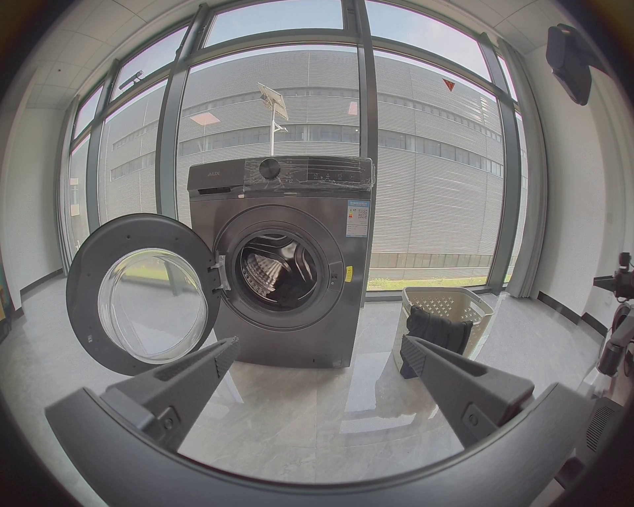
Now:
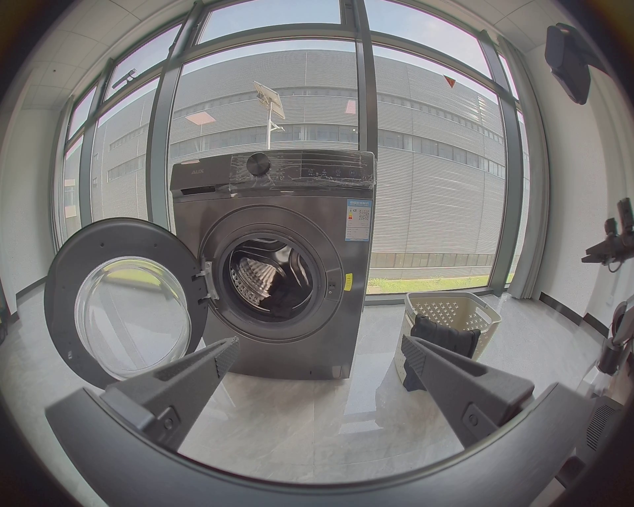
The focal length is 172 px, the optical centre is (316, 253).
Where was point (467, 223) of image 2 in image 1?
[465, 223]
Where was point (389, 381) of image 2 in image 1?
[388, 370]
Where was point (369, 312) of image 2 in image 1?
[369, 307]
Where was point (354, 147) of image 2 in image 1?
[355, 150]
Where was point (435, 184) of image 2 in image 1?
[433, 185]
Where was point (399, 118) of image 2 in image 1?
[398, 122]
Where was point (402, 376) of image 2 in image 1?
[399, 365]
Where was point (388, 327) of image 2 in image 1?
[387, 322]
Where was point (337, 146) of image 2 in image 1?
[340, 149]
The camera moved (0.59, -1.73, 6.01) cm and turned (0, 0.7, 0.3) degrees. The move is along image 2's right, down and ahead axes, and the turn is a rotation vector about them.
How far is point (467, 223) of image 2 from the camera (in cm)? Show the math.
Same point in image 1: (465, 223)
Lens distortion: too large to triangulate
Estimated depth ≈ 106.9 cm
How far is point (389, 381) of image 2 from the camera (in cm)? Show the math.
Same point in image 1: (388, 370)
Lens distortion: too large to triangulate
Estimated depth ≈ 60.8 cm
